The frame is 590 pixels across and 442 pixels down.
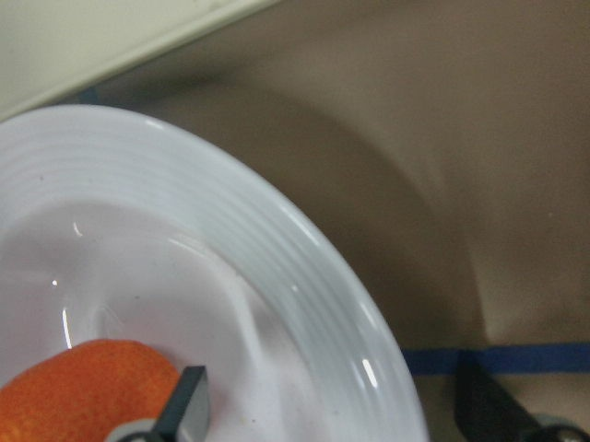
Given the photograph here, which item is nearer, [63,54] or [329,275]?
[329,275]

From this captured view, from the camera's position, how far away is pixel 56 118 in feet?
0.453

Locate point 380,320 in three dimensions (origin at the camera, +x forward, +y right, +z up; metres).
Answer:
(0.118, 0.023, -0.027)

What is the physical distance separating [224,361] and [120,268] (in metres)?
0.057

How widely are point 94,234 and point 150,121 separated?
0.210 ft

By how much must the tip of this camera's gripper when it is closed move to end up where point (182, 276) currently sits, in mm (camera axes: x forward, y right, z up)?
(5, -56, 36)

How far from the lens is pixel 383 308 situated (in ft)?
0.482

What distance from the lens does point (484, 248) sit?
0.426ft

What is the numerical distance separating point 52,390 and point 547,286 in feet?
0.524

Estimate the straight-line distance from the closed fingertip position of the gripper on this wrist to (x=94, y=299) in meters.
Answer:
0.106

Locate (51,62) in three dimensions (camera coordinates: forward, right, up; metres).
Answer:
(0.172, -0.099, 0.064)

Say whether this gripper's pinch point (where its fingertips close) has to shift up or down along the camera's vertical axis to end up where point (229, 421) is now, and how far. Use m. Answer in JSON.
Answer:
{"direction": "down", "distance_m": 0.026}

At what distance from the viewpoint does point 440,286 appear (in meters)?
0.138

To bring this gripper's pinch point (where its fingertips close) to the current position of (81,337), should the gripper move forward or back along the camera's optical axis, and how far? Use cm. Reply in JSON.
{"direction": "forward", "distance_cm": 3.6}

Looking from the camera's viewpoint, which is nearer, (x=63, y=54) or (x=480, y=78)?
(x=480, y=78)

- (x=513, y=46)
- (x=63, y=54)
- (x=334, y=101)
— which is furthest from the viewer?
(x=63, y=54)

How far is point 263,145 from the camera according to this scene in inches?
5.85

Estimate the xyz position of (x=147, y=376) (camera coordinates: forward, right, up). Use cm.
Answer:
(15.5, -5.4, -5.6)

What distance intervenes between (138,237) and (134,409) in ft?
0.197

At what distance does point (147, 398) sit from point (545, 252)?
13.7 centimetres

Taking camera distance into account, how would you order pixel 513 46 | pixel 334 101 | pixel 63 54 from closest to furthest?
pixel 513 46
pixel 334 101
pixel 63 54

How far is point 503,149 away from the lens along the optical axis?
121 mm

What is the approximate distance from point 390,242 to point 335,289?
3.2 centimetres

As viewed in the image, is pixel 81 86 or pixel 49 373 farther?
pixel 81 86

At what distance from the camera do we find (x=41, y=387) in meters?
0.142

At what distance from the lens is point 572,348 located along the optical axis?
5.00 inches

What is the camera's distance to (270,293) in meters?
0.130
